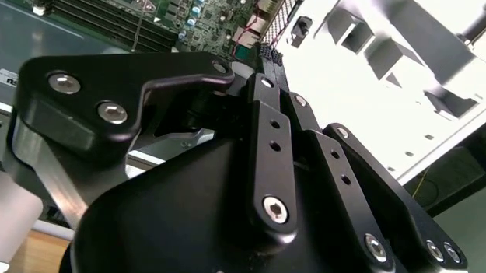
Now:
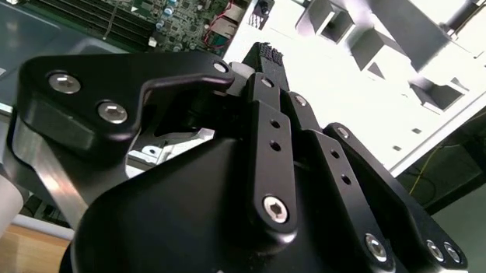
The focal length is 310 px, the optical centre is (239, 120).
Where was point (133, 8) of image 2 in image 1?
[156, 19]
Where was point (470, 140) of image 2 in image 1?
[473, 142]
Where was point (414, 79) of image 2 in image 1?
[430, 88]
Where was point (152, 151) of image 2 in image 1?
hidden
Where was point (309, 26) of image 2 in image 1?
[328, 36]
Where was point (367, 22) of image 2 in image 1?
[384, 32]
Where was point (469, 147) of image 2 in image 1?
[472, 149]
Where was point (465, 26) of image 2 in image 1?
[482, 36]
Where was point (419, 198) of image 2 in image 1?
[422, 199]
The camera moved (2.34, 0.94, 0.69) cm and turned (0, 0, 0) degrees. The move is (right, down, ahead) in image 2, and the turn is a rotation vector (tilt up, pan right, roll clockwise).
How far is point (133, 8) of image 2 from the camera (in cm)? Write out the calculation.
Match in image 1: (156, 19)
Lens distortion: small
Corrected for the turn = (156, 19) rotated by (0, 0, 0) degrees = (156, 19)
Disparity in x = 156 - 133 = 23 px
Pixels from centre = 156 - 239 = -83 px
Depth = (focal length * move right - pixels from centre * move ahead) / disparity = (310 * 2.34 - (-83) * 0.69) / 23 = (725.4 - (-57.27)) / 23 = 782.67 / 23 = 34.0 cm
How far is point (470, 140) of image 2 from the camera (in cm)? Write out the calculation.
Match in image 1: (473, 142)
Lens distortion: small
Corrected for the turn = (473, 142) rotated by (0, 0, 0) degrees = (473, 142)
Disparity in x = 473 - 470 = 3 px, too small to triangulate
Depth by eye ≈ 145.2 cm
